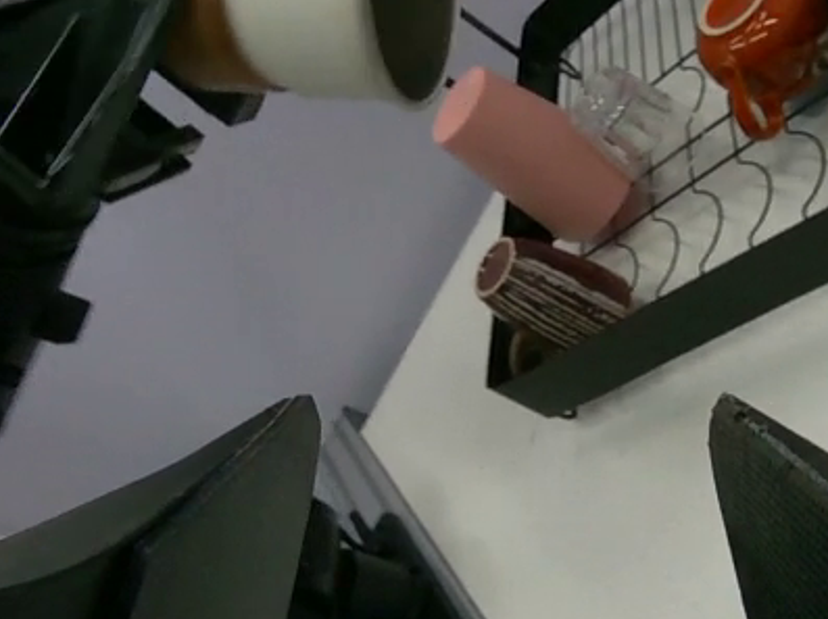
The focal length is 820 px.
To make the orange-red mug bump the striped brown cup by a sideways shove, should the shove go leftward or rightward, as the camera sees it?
leftward
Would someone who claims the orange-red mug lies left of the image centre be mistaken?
yes
